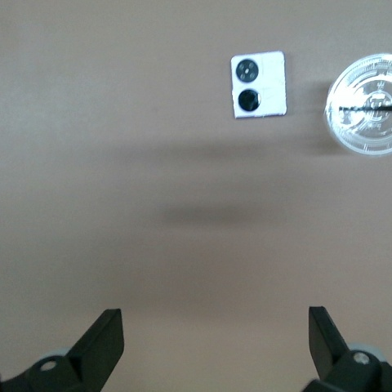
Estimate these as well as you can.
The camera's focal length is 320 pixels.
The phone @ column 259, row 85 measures 7.5 cm across.
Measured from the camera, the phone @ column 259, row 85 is 44.7 cm away.
